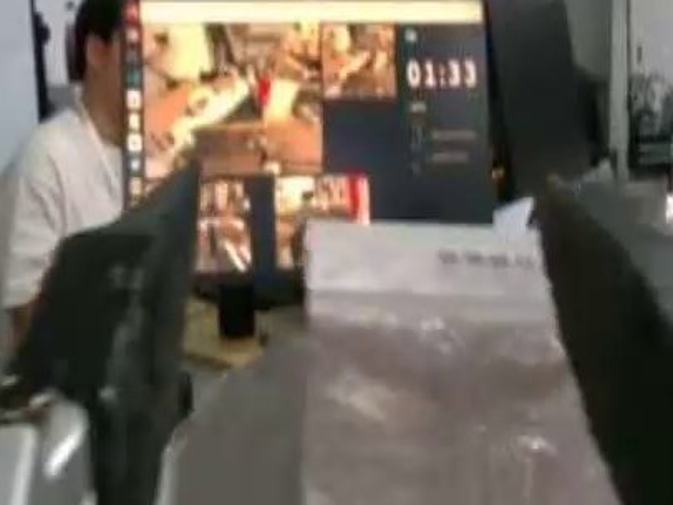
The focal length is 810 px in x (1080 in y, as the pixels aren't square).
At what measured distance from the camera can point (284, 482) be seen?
0.37 meters

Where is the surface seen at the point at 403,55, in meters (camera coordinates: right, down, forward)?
(0.112, -0.257, 1.409)

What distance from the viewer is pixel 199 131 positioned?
1323 millimetres

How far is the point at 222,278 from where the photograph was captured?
1.31 metres

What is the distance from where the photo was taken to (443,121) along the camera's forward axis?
1416mm

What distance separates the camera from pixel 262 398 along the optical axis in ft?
1.20

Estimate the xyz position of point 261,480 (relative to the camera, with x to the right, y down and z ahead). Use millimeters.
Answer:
(-35, 77, 362)

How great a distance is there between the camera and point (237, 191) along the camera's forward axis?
52.26 inches

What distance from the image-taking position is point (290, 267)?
4.332 ft

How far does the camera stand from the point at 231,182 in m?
1.33

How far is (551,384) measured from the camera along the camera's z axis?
0.35 meters
